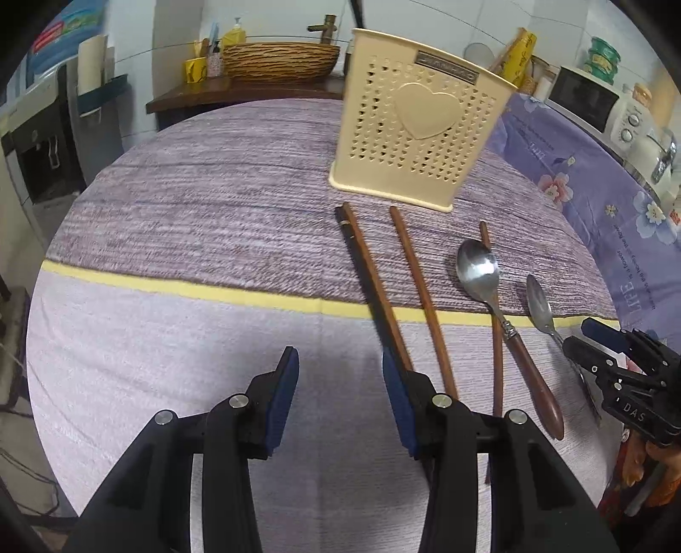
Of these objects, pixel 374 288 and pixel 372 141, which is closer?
pixel 374 288

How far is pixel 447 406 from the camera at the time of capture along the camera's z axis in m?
0.07

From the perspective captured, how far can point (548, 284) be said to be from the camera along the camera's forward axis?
21.9cm

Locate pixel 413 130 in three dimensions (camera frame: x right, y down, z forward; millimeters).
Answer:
(60, -130, 184)

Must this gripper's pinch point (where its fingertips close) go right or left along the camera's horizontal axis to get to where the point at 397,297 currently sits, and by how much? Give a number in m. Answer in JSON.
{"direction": "right", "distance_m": 0.038}

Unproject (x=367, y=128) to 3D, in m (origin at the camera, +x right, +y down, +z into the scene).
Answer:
(0.022, -0.133, 0.191)

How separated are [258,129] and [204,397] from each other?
1.140 ft

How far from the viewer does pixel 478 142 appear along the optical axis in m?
0.18

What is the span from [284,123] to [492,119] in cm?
29.8

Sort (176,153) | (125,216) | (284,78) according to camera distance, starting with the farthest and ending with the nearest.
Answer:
(284,78)
(176,153)
(125,216)

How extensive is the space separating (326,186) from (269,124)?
199 millimetres

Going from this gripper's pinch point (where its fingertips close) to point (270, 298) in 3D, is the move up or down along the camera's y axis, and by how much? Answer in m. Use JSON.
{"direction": "up", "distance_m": 0.027}

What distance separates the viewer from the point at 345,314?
158 mm

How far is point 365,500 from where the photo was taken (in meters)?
0.10

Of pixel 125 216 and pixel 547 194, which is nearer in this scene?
pixel 125 216

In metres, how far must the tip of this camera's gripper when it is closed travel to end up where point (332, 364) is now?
0.01

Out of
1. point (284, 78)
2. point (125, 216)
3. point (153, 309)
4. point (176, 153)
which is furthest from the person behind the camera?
point (284, 78)

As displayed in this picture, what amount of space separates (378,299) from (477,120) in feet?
0.57

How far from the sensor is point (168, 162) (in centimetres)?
23.6

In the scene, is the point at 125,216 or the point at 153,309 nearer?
the point at 153,309

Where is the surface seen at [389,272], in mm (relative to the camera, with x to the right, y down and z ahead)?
(34, -9, 185)

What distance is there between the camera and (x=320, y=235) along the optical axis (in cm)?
19.6

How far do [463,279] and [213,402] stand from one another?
0.586 ft

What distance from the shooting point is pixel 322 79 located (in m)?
0.66

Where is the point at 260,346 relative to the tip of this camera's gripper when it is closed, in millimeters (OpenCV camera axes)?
(-44, -1, 6)

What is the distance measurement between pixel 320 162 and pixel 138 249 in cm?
20.7

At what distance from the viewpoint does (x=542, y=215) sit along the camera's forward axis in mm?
321
